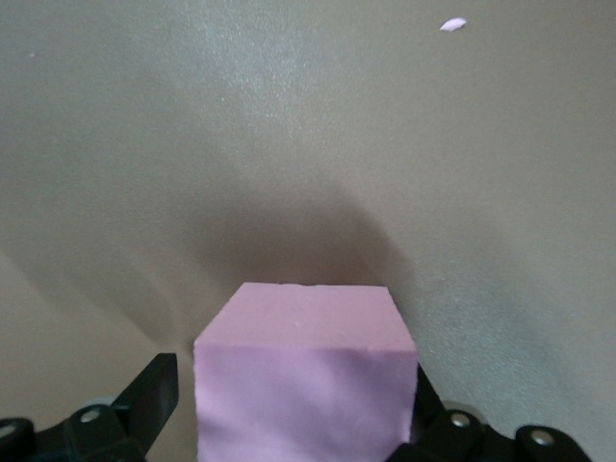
Specify the displacement of the fingertips to the pink block, resolved along the gripper's left-right, up-down and forward-back axes. Reply in plain English.
The end effector reaches the pink block with its fingertips after moving 0.9 centimetres to the right, 3.0 centimetres up and 5.9 centimetres back.
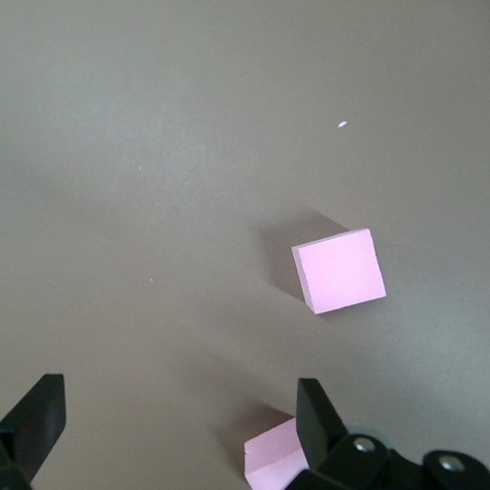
Specify the displacement of the fingertips to the pink block at [340, 276], resolved along the gripper's left-right, up-down and forward-back axes. Reply in plain English.
The end effector reaches the pink block at [340, 276] with its fingertips after moving 12.4 centimetres to the right, 2.4 centimetres up and 17.4 centimetres forward.
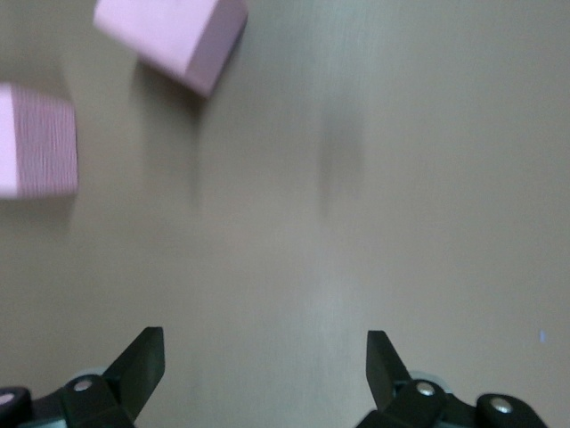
Specify the displacement of the fingertips to the pink block at [38, 149], resolved along the gripper's left-right, up-down and forward-back axes. Reply in plain English.
The end effector reaches the pink block at [38, 149] with its fingertips after moving 15.2 centimetres to the left, 10.1 centimetres up and 6.7 centimetres forward.
